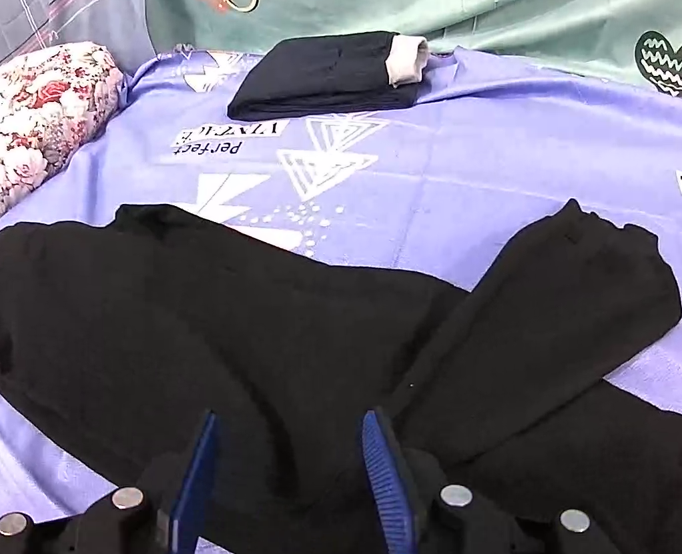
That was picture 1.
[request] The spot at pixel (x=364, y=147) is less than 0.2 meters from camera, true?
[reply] No.
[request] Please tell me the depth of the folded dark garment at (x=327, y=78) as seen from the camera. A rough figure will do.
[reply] 0.45 meters.
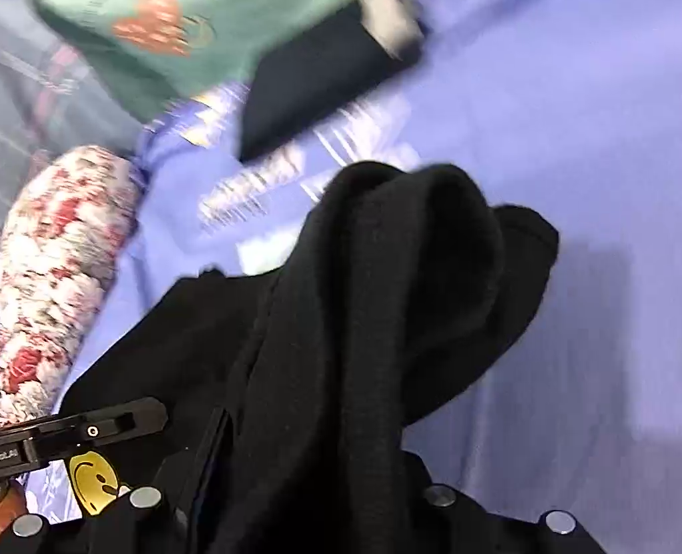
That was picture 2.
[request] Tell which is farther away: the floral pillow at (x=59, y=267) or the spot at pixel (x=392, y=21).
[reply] The floral pillow at (x=59, y=267).
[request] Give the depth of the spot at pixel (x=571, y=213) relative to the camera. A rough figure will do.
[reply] 0.21 meters.
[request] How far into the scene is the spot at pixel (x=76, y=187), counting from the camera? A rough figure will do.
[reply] 0.60 meters.
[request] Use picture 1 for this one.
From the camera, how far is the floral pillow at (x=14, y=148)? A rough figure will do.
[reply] 0.49 meters.
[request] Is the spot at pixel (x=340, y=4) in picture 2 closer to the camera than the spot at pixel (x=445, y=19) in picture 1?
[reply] Yes.
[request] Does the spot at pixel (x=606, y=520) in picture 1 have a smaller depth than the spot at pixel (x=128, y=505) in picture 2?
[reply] No.
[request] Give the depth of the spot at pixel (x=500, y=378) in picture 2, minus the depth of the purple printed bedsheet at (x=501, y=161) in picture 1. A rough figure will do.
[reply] -0.17 meters.
